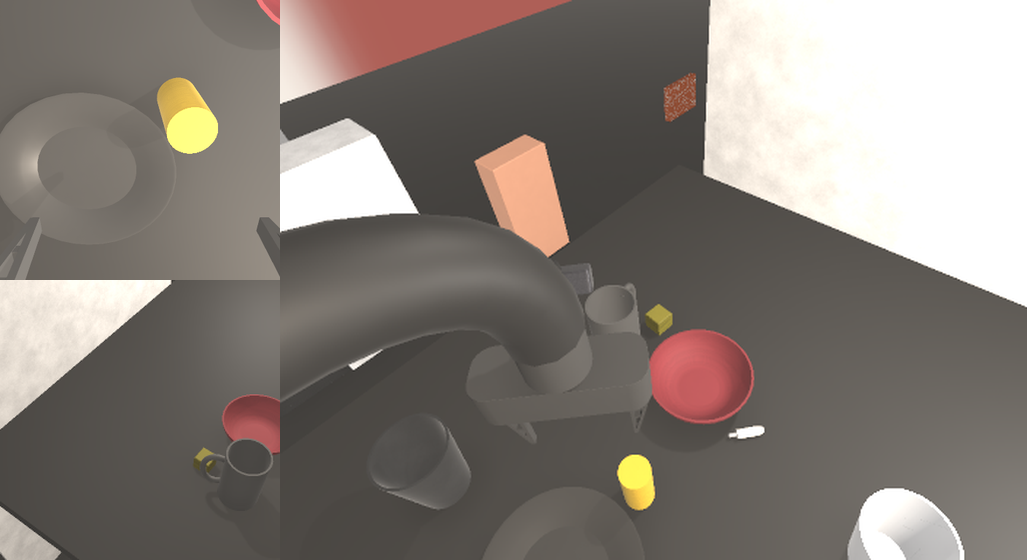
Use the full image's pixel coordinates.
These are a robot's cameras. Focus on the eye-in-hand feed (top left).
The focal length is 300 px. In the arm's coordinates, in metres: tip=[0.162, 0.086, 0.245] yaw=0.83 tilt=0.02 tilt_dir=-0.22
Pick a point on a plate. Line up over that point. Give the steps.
Plate: pixel (84, 168)
Going straight down, the gripper lands at: (136, 93)
Gap right in the image: about -0.052 m
Gap up in the image: about -0.080 m
Image right, in the arm's axes = (cos(yaw), sin(yaw)) = (cos(0.83), sin(0.83)) = (0.675, 0.738)
Image up, in the arm's axes = (-sin(yaw), cos(yaw)) = (-0.738, 0.675)
Move = gap right * image right + gap up * image up = -0.052 * (0.675, 0.738) + (-0.080) * (-0.738, 0.675) = (0.024, -0.092) m
Goal = tip + move = (0.162, 0.086) + (0.024, -0.092) = (0.186, -0.006) m
Distance to move = sqrt(0.024^2 + (-0.092)^2) = 0.095 m
Lined up already (within 0.02 m)? 0.095 >= 0.02, so no
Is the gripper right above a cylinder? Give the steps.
Cylinder: pixel (186, 116)
Going straight down, the gripper lands at: (136, 93)
Gap right in the image: about 0.033 m
Gap up in the image: about 0.007 m (measured parallel to the ground, though from here the point appears below the landing spot)
Image right, in the arm's axes = (cos(yaw), sin(yaw)) = (cos(0.83), sin(0.83)) = (0.675, 0.738)
Image up, in the arm's axes = (-sin(yaw), cos(yaw)) = (-0.738, 0.675)
Move = gap right * image right + gap up * image up = 0.033 * (0.675, 0.738) + 0.007 * (-0.738, 0.675) = (0.017, 0.029) m
Goal = tip + move = (0.162, 0.086) + (0.017, 0.029) = (0.179, 0.115) m
Distance to move = sqrt(0.017^2 + 0.029^2) = 0.034 m
Lined up (within 0.02 m)? 0.034 >= 0.02, so no
